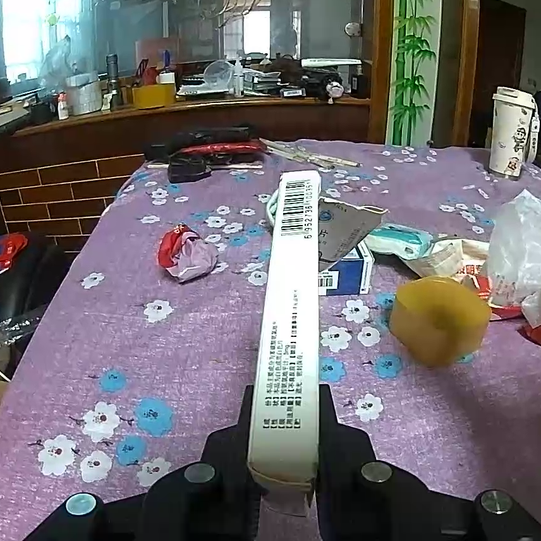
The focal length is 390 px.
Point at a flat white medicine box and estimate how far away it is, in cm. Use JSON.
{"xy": [286, 311], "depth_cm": 10.4}
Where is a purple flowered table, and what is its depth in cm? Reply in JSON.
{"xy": [163, 355], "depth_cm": 25.7}
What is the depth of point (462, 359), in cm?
25.9
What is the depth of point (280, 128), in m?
0.879
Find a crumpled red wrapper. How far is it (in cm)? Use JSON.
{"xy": [185, 254], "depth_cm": 33.2}
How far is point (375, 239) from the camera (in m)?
0.349
